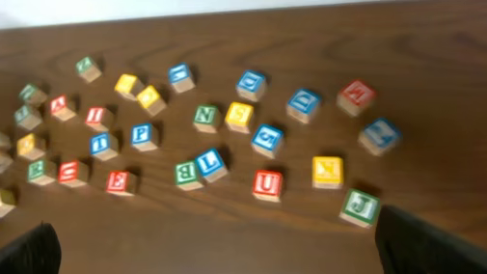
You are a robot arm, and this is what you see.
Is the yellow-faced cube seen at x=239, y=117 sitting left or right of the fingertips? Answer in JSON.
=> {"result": "right"}
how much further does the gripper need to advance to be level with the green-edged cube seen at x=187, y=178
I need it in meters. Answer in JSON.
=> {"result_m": 0.270}
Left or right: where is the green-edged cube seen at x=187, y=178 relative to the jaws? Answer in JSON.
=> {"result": "left"}
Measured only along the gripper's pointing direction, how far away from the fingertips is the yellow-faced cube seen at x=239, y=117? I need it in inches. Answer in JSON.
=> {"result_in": 12.5}
